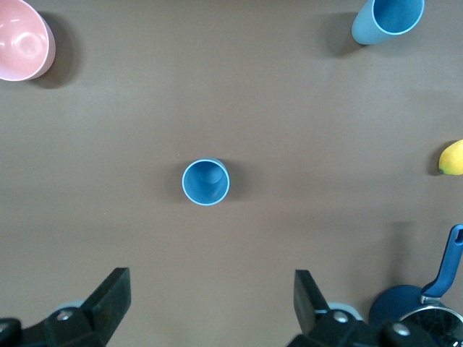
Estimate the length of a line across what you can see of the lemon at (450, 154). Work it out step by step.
Actual span ~ 5.7 cm
Opposite edges: (450, 144), (450, 174)
Apparent span = 174 - 144 = 30 px
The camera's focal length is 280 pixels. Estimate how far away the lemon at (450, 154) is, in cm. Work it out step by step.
Distance from the camera = focal length * actual span / apparent span = 280 * 5.7 / 30 = 53.2 cm
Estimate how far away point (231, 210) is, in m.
0.583
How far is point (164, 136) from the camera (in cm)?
55.3
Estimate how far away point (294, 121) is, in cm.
54.9
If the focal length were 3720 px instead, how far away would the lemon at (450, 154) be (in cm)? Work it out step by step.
Distance from the camera = focal length * actual span / apparent span = 3720 * 5.7 / 30 = 706.8 cm
